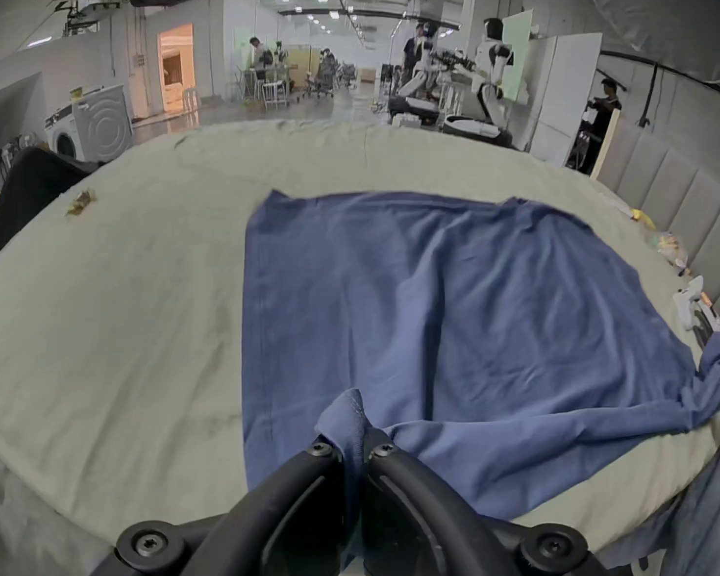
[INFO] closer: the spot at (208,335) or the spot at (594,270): The spot at (208,335).
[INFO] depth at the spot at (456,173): 22.1 inches.
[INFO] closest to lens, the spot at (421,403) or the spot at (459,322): The spot at (421,403).
